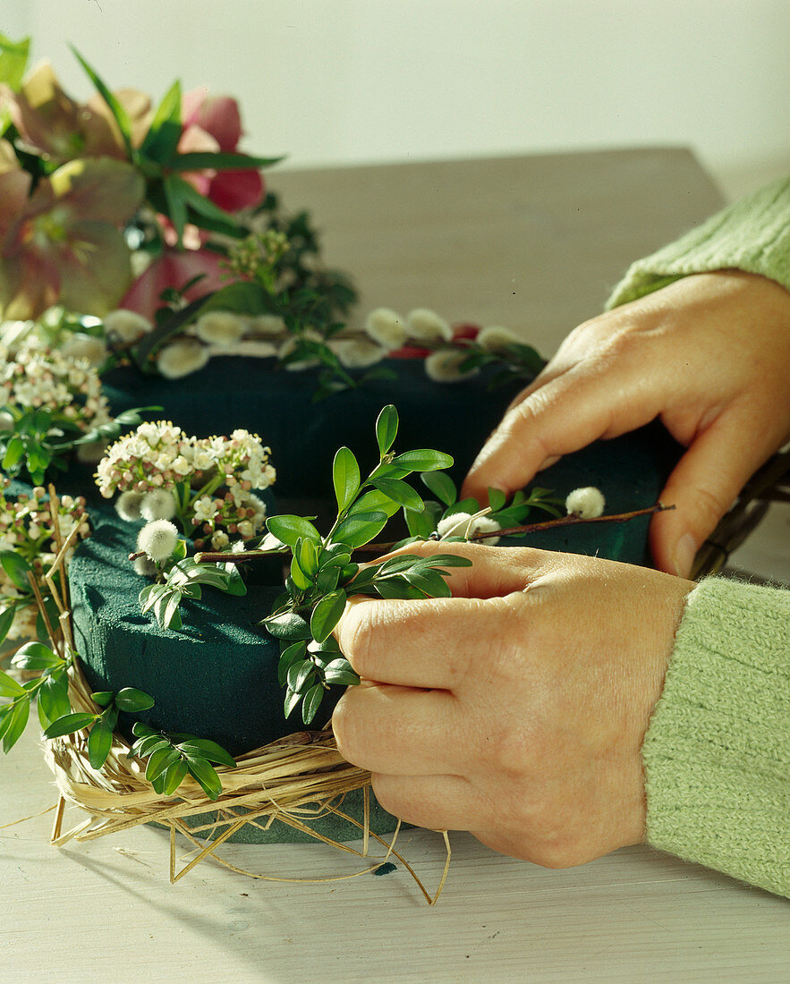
Physically, the boxwood sprig at (338, 567) is about 3 in in length.
Based on the photo, the length of the pussy willow branch at (474, 538) is estimated at 6 in.
The estimated width of the boxwood sprig at (338, 567) is 2 in.
The boxwood sprig at (338, 567) is at a depth of 15 in.
